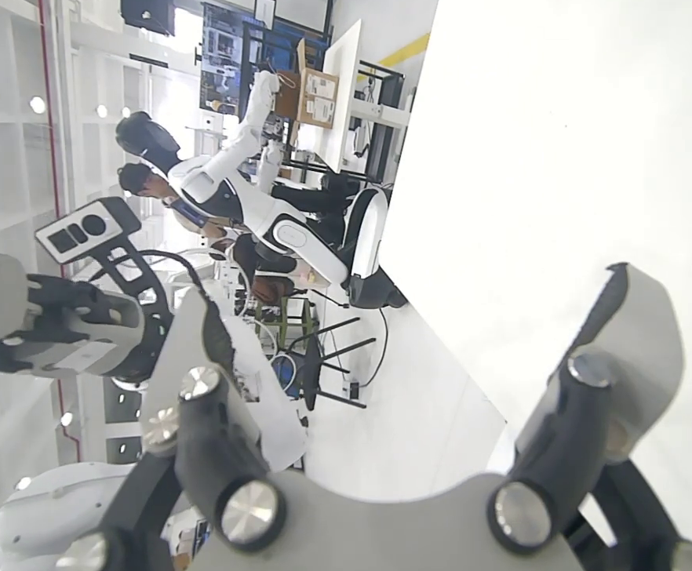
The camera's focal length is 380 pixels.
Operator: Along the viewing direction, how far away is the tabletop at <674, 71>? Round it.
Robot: About 0.2 m
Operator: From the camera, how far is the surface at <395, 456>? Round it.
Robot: About 2.5 m
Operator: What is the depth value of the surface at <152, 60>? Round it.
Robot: About 5.0 m
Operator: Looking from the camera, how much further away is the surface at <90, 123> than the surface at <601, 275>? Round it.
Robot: About 5.3 m
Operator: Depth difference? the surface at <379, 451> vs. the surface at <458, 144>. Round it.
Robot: About 2.4 m
